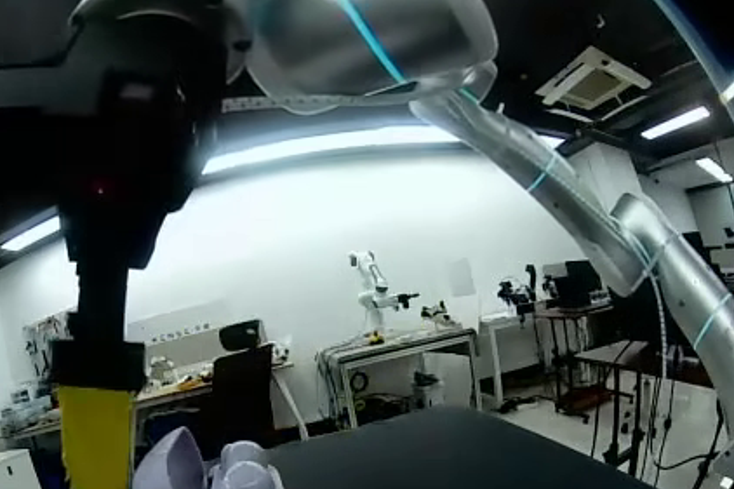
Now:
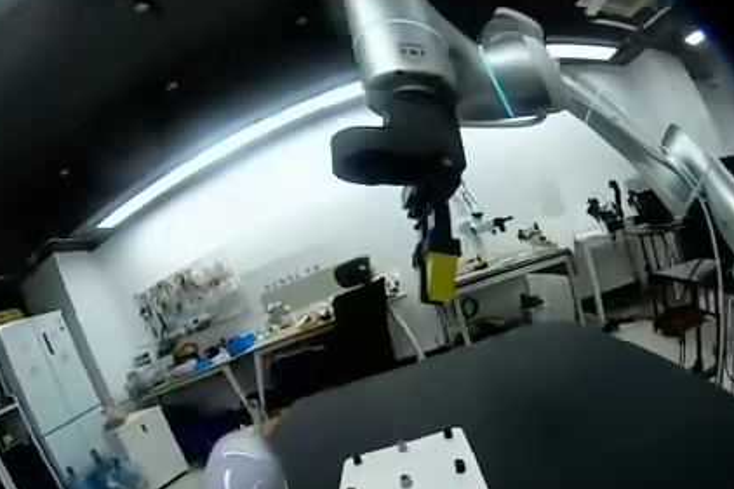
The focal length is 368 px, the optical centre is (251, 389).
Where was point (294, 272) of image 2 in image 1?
[184, 328]
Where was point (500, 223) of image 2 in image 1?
[404, 300]
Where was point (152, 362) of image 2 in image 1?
[29, 401]
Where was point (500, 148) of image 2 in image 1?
[417, 226]
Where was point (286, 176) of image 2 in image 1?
[194, 228]
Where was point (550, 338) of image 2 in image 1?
[445, 428]
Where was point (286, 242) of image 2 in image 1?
[180, 296]
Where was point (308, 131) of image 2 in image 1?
[227, 185]
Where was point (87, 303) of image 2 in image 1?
out of view
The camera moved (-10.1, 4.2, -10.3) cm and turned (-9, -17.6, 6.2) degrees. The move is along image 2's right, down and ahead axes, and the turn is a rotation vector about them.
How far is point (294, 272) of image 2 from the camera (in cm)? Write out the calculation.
Same point in image 1: (184, 328)
Lens distortion: small
With the camera's turn undone = (184, 328) rotated by (9, 17.6, -6.2) degrees = (288, 269)
Parallax in x = 288 - 294 = -6 px, too small to triangulate
Depth: about 316.8 cm
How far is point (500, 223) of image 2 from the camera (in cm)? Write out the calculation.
Same point in image 1: (404, 300)
Lens distortion: too large to triangulate
Depth: about 200.4 cm
